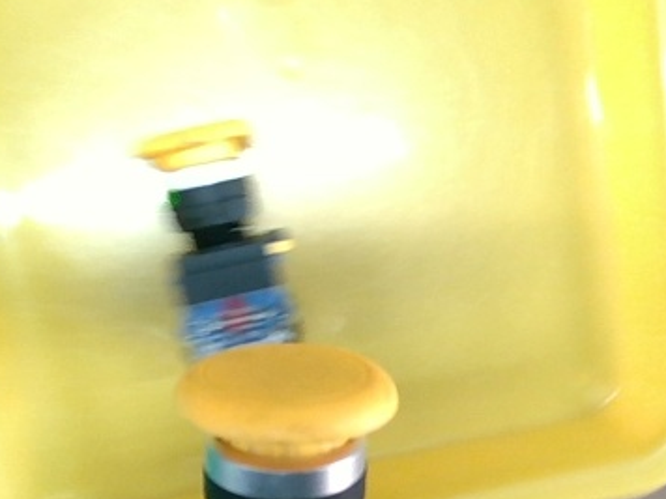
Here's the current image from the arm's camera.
Question: Tell me the distance from the camera to the orange-capped button at <285, 399>.
Answer: 131 mm

Question: point <436, 307> or point <246, 331> nearer to camera
Answer: point <246, 331>

Question: Of point <244, 357> and point <535, 116>, which one is farther from the camera?
Answer: point <535, 116>

